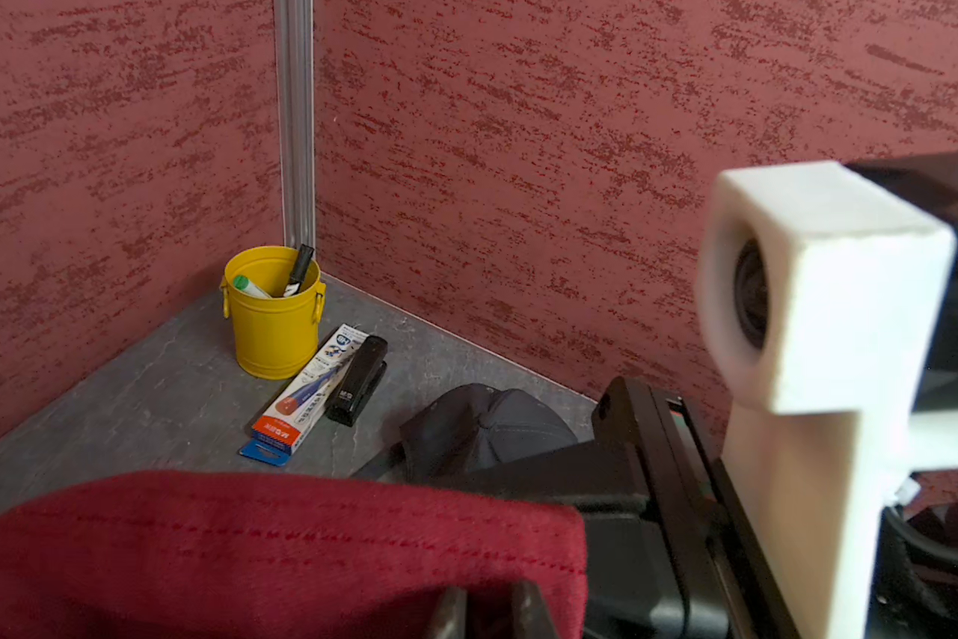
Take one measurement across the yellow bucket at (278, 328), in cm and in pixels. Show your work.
True size ≈ 10.3 cm
Edge pixels: (223, 313), (321, 313)
Size in pixels = 321 − 223 = 98 px
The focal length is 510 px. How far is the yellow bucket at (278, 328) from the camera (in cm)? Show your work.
Depth = focal length × true size / size in pixels = 510 × 10.3 / 98 = 53.6 cm
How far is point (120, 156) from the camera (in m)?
0.48
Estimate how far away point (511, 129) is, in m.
0.59
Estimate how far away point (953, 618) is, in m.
0.12
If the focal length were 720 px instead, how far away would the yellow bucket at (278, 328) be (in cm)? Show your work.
Depth = focal length × true size / size in pixels = 720 × 10.3 / 98 = 75.7 cm
